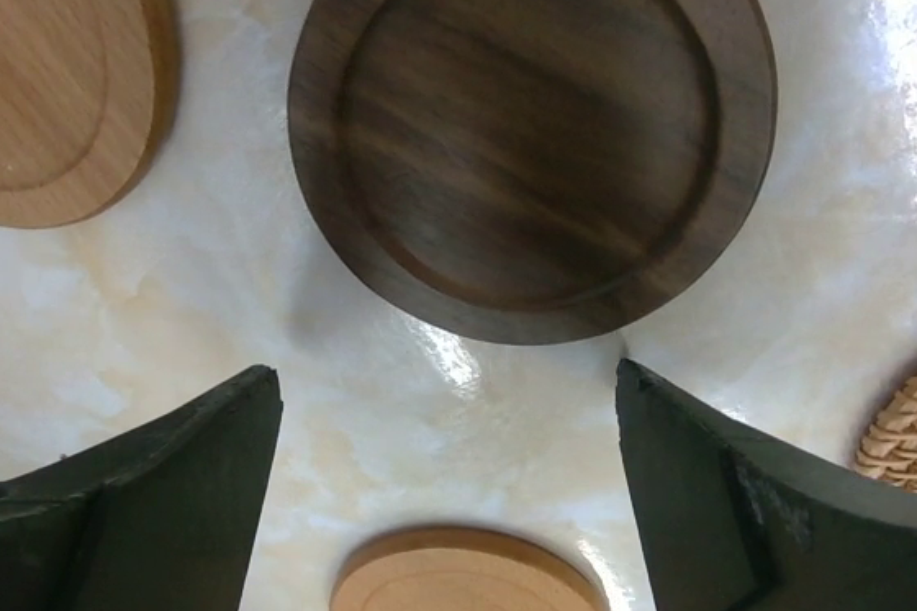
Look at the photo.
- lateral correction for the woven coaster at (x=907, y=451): right
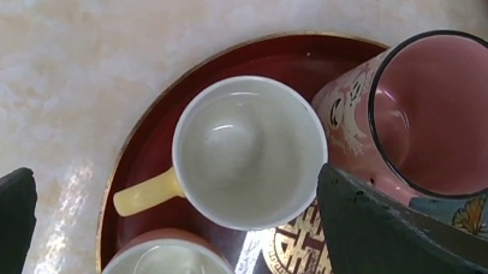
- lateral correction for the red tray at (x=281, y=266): right
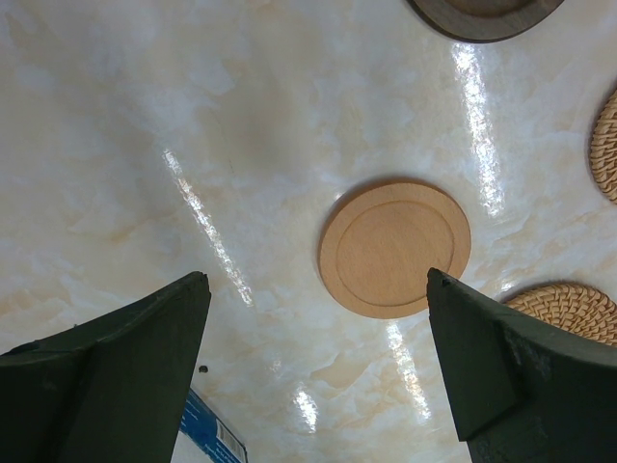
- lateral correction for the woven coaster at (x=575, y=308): right
